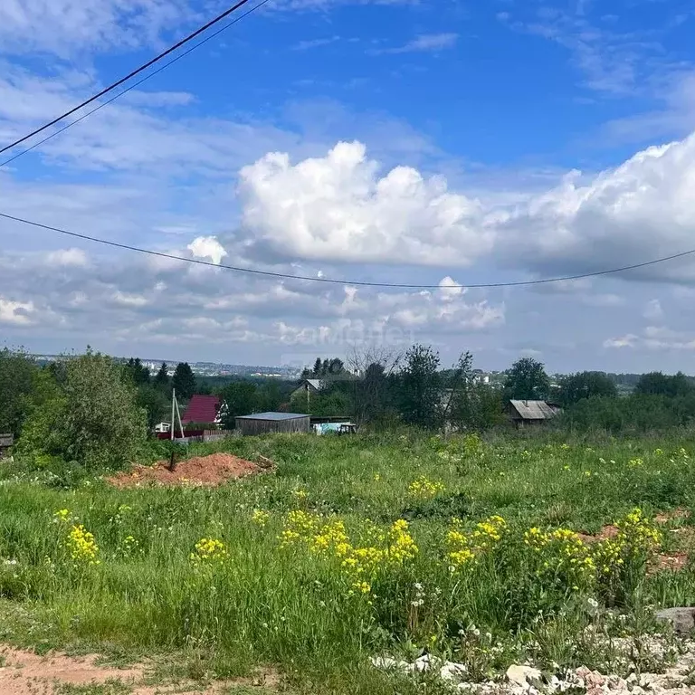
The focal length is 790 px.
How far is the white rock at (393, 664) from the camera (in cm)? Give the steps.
Edge pixels: (371, 662), (410, 665)
Physical size ≈ 23.7 cm
Size in the image = √((410 − 371)² + (665 − 662)²) = 39 px
Depth = focal length × physical size ÷ size in the image = 790 × 23.7 ÷ 39 = 480.1 cm
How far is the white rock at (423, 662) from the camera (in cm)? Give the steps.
Edge pixels: (411, 668), (438, 659)
Physical size ≈ 17.1 cm
Size in the image = √((438 − 411)² + (668 − 659)²) = 28 px
Depth = focal length × physical size ÷ size in the image = 790 × 17.1 ÷ 28 = 482.5 cm
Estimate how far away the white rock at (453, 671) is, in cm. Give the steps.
Edge pixels: (440, 671), (467, 671)
Physical size ≈ 16.2 cm
Size in the image = 467 − 440 = 27 px
Depth = focal length × physical size ÷ size in the image = 790 × 16.2 ÷ 27 = 474.0 cm
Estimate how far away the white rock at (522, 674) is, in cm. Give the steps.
Edge pixels: (505, 674), (543, 677)
Physical size ≈ 22.0 cm
Size in the image = √((543 − 505)² + (677 − 674)²) = 38 px
Depth = focal length × physical size ÷ size in the image = 790 × 22.0 ÷ 38 = 457.4 cm
